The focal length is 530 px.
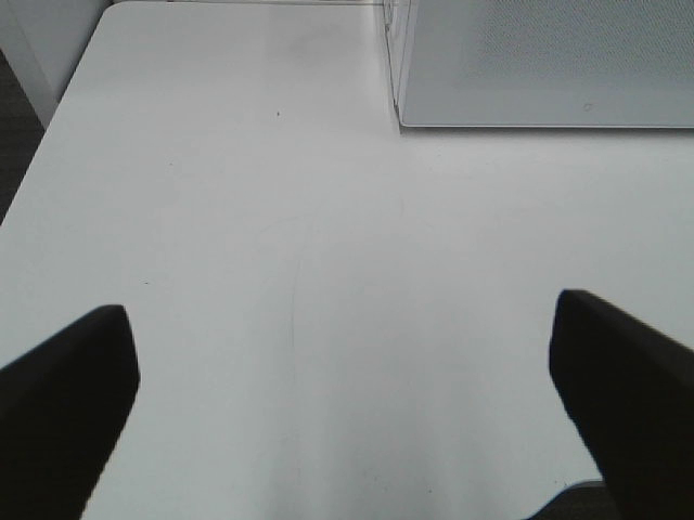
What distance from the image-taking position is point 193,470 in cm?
34.2

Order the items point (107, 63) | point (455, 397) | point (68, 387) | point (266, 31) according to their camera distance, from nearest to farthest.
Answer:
point (68, 387) → point (455, 397) → point (107, 63) → point (266, 31)

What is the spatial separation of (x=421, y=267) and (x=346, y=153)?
0.501 feet

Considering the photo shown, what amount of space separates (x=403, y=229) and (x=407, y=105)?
12.8 centimetres

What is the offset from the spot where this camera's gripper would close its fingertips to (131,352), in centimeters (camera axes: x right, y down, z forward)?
(-4.8, -0.5, 0.1)

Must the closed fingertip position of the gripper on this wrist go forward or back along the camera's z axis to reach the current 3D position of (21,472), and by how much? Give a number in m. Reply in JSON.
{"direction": "back", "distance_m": 0.040}

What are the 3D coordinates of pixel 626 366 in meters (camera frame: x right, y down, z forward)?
(0.050, 0.023, 0.096)

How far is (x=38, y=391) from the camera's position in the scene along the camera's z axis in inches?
3.38

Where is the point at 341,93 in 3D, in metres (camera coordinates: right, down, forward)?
(-0.005, -0.159, 0.595)

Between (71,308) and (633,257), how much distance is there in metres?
0.459

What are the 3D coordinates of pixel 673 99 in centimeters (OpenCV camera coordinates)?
(31.4, -13.1, 51.7)

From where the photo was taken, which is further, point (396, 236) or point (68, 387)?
point (396, 236)

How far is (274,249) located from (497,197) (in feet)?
0.693

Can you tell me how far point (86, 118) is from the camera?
55.9 cm

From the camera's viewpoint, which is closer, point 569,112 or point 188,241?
point 188,241

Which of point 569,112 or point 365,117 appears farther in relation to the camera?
point 365,117

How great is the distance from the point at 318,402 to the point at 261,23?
0.507m

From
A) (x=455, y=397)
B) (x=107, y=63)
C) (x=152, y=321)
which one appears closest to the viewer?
(x=455, y=397)

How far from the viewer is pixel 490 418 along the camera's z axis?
14.44 inches

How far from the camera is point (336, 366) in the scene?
38.9 cm

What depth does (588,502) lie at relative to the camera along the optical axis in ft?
1.105

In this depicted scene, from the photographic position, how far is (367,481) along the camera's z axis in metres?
0.340

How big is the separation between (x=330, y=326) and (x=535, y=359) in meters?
0.153

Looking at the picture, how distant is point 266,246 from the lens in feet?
1.499

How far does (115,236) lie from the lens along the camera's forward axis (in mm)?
461

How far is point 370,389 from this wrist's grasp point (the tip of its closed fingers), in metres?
0.269

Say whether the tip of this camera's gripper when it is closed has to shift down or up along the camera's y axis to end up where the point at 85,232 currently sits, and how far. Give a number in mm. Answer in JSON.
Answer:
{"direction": "up", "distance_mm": 35}
